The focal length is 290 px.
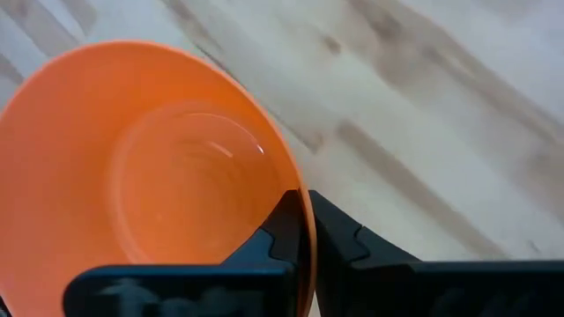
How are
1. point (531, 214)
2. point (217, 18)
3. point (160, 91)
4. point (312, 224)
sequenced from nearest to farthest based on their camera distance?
point (312, 224) < point (160, 91) < point (531, 214) < point (217, 18)

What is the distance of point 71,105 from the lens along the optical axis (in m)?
0.12

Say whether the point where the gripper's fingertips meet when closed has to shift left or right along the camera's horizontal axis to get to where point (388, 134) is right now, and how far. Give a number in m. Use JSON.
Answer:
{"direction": "right", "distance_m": 0.082}

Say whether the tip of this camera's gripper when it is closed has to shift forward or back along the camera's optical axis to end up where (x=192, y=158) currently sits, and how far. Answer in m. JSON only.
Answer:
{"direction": "forward", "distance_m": 0.040}

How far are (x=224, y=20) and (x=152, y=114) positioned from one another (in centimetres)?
18.0

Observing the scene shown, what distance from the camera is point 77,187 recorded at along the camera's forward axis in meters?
0.13

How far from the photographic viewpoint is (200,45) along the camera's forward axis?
0.29m

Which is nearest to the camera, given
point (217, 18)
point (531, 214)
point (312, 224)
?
point (312, 224)

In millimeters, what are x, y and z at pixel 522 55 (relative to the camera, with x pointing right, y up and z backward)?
(184, 77, -216)

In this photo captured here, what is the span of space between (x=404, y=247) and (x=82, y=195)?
0.24m

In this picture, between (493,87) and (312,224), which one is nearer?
(312,224)

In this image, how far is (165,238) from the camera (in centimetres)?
14.8

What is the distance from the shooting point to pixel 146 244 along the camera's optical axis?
14.6cm

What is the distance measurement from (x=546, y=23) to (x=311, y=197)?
0.25 metres

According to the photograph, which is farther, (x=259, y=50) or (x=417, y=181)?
(x=259, y=50)

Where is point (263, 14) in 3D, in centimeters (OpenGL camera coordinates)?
(-1.7, 13.4, -26.9)

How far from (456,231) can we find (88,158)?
267 mm

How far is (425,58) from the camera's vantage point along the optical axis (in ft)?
0.77

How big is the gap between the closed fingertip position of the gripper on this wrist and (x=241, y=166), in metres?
0.05

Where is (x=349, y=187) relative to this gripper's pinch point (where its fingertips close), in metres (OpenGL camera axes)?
(0.051, -0.009, -0.150)

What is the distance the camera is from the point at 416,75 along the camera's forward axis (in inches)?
9.35

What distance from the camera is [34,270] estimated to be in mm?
113

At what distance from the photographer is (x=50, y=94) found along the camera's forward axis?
0.368 feet

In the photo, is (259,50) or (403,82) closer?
(403,82)

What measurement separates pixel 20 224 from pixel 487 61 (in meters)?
0.31

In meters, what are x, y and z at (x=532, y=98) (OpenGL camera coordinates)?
(0.193, 0.045, -0.217)
